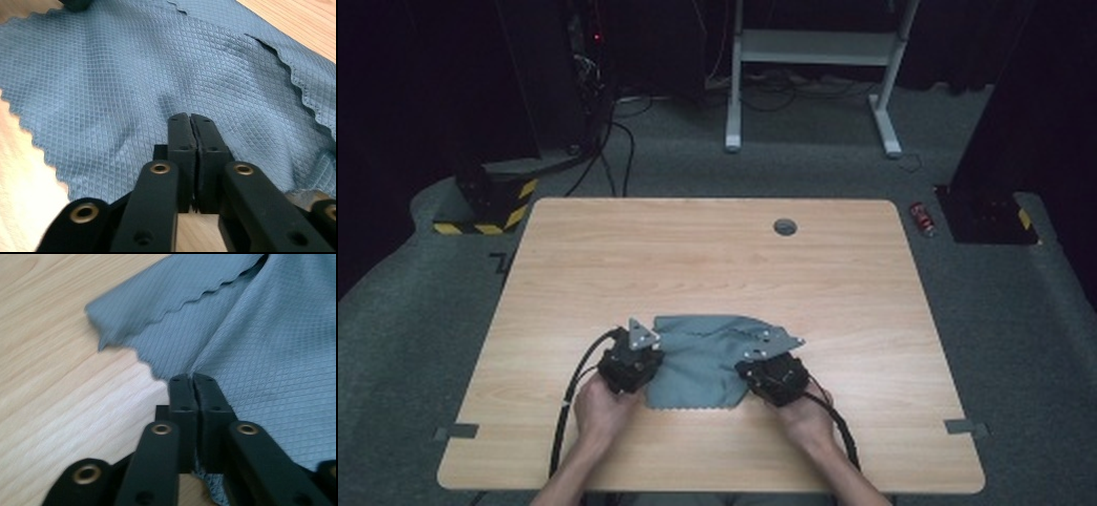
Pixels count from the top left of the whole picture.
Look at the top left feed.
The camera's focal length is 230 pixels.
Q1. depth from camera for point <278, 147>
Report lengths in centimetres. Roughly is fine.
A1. 11 centimetres.

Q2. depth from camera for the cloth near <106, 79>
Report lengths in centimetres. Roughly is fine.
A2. 13 centimetres.

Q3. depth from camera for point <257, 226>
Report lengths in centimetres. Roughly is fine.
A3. 5 centimetres.

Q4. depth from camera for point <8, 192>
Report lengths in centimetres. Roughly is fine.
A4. 11 centimetres.

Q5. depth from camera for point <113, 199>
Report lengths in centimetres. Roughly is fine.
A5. 9 centimetres.

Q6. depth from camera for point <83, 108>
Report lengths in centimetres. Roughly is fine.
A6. 12 centimetres.

